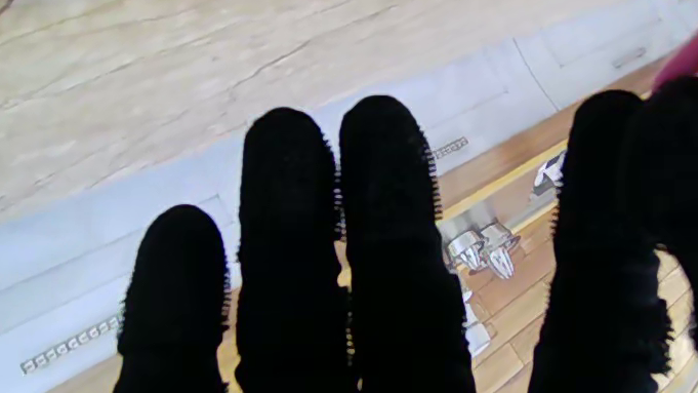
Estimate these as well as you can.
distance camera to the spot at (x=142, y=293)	4.7 inches
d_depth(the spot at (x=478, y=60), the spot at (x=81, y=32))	16.8 inches
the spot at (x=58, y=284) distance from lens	16.6 inches
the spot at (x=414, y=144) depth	4.2 inches
